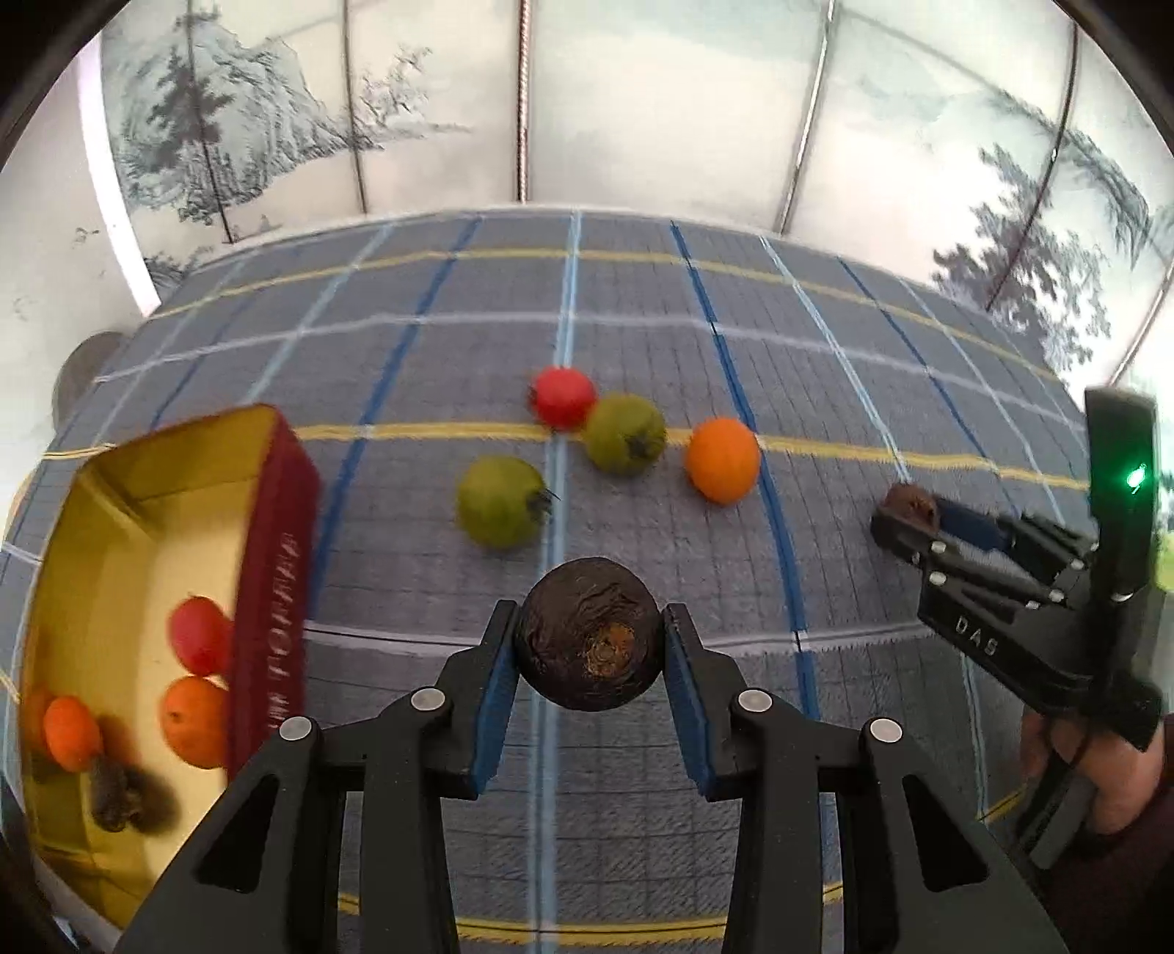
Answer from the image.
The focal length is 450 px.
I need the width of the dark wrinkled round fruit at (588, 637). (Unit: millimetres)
36 mm
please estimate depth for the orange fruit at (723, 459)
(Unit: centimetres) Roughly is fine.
18 cm
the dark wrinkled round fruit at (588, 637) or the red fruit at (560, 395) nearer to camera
The dark wrinkled round fruit
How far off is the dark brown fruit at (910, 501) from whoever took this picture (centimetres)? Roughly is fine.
19 cm
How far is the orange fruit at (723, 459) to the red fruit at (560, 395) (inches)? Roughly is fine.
3 in
